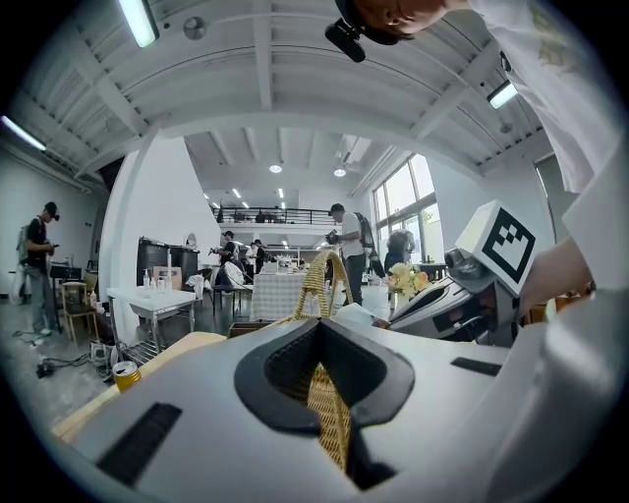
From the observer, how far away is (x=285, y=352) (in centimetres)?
6.6

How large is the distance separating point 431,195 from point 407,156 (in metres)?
1.728

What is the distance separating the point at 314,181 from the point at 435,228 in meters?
4.938

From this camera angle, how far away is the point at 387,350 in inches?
2.39

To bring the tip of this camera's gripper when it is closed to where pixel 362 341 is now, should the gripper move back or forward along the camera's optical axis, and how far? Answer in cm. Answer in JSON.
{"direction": "back", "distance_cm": 4.0}

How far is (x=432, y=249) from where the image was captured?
3581 mm

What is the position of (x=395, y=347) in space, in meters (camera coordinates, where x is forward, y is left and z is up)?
(0.062, -0.040, -0.050)

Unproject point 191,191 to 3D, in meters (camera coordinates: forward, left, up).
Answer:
(2.780, 3.021, 1.383)

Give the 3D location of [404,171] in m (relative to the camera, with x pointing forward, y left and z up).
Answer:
(4.478, -3.086, 2.753)

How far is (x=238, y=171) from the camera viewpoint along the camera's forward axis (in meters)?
5.090

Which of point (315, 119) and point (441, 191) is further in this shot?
point (441, 191)

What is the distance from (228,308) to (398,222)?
220.86 inches

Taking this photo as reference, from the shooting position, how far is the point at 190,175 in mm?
2650

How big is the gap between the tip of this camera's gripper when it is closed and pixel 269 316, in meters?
1.691

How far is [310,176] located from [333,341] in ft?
22.080

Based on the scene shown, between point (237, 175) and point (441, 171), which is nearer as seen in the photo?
point (441, 171)

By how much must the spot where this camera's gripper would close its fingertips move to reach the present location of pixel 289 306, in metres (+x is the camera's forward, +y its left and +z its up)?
(1.482, 0.324, -0.595)

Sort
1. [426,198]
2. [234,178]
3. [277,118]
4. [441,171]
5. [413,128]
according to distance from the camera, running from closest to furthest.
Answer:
[277,118] → [413,128] → [441,171] → [426,198] → [234,178]

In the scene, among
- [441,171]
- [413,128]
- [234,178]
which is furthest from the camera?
[234,178]

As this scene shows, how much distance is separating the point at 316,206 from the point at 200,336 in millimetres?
6193

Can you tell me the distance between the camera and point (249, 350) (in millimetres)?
61

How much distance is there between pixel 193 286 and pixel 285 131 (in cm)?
460.2

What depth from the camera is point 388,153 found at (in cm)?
412.6

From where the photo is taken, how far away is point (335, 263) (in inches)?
9.79

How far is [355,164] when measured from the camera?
5439 mm

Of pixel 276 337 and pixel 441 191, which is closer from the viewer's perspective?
pixel 276 337

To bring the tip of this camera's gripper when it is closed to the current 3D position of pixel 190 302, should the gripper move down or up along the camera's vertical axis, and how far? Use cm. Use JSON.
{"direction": "down", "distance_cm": 39.8}
